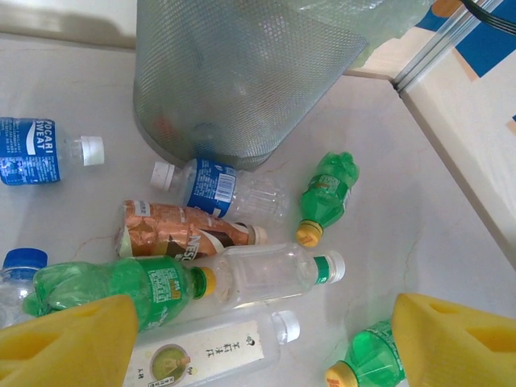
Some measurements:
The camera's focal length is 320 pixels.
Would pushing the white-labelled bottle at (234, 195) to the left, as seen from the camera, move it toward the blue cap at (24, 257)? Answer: yes
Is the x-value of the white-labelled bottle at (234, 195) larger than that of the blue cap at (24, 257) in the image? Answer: yes
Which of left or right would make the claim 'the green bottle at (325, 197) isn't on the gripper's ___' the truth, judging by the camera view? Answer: left
